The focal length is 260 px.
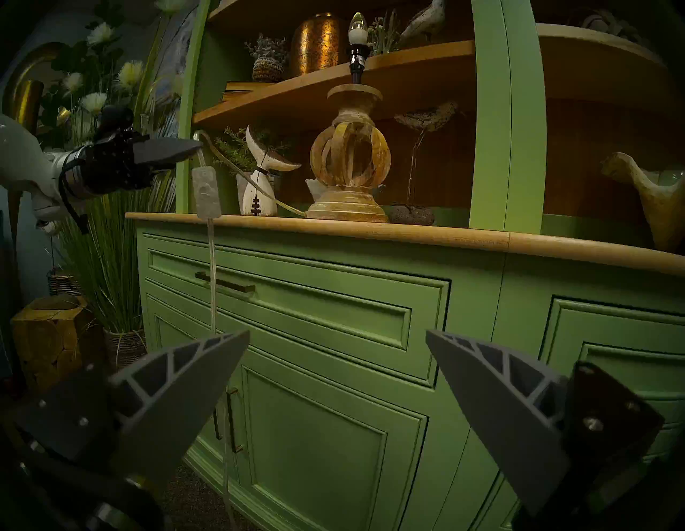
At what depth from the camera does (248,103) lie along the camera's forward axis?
63.6 cm

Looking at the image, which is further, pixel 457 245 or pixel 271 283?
pixel 271 283

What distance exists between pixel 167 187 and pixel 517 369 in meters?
1.510

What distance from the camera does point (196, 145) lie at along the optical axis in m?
0.286

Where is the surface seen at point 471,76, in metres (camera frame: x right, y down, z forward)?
(0.252, -0.353, 0.433)

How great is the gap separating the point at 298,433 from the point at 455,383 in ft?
1.507

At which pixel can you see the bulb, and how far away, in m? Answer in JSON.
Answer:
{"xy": [358, 28], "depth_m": 0.402}

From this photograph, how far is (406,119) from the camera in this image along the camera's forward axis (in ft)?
1.765

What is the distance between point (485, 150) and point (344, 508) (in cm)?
66.1

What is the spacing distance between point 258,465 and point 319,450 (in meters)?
0.233

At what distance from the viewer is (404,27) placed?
2.069ft

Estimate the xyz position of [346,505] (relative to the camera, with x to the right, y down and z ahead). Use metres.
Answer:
(0.015, 0.444, 0.410)

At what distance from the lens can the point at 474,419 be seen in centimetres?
7.4

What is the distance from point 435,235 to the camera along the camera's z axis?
0.265 m

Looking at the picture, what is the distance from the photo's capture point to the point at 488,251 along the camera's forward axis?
0.260 metres

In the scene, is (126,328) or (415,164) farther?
(126,328)

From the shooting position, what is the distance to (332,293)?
367 millimetres

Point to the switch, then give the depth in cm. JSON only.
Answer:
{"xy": [206, 193], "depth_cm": 29.6}

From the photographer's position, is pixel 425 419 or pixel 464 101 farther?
pixel 464 101
